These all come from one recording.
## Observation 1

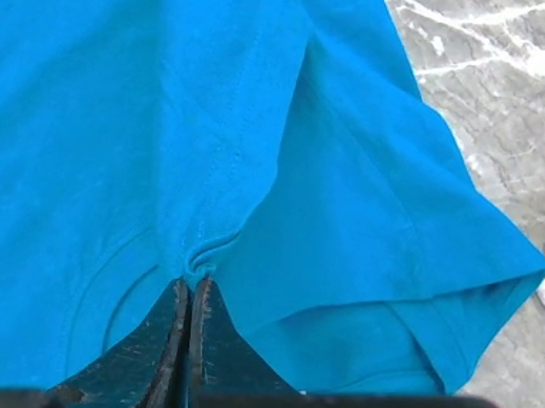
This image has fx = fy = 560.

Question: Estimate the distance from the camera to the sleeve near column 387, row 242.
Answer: I'd say 25.6 centimetres.

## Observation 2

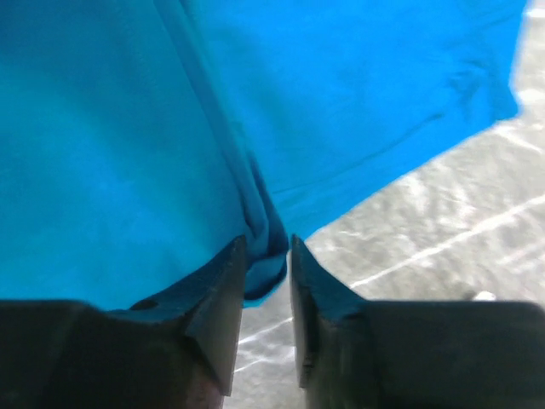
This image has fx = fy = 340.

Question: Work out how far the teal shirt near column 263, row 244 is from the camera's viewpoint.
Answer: Approximately 17.9 centimetres.

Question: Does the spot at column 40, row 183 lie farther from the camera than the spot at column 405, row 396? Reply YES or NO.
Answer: YES

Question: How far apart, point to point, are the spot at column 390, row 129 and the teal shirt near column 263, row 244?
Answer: Just about 10.4 centimetres.

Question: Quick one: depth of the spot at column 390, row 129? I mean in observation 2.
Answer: 20.3 centimetres or so.

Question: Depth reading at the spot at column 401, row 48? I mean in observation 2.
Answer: The camera is 19.5 centimetres from the spot at column 401, row 48.

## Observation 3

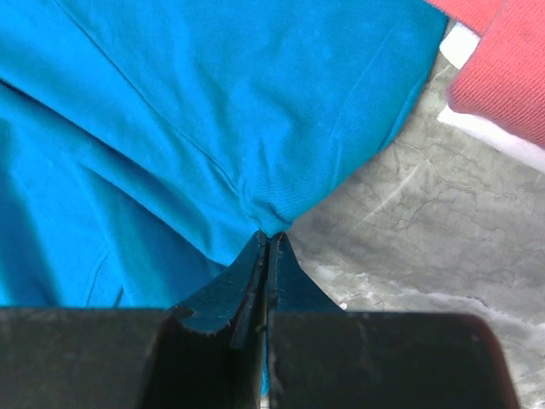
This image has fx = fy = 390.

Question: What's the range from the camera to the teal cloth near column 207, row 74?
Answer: 15.2 centimetres, roughly.

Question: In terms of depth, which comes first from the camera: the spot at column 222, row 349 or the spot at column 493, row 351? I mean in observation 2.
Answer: The spot at column 493, row 351, I think.

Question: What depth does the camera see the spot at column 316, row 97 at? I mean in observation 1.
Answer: Close to 24.5 centimetres.

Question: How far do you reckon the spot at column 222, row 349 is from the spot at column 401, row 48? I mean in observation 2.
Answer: Looks like 18.7 centimetres.

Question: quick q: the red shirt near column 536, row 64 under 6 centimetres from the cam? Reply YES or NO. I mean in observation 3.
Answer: NO

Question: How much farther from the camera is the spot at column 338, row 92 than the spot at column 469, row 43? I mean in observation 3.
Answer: The spot at column 338, row 92 sits 3.1 centimetres further back.

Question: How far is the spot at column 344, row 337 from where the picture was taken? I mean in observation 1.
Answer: 25.9 centimetres from the camera.

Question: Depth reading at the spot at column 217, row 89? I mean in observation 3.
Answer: It's about 15.3 centimetres away.

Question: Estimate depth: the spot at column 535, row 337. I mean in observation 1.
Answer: The depth is 28.6 centimetres.

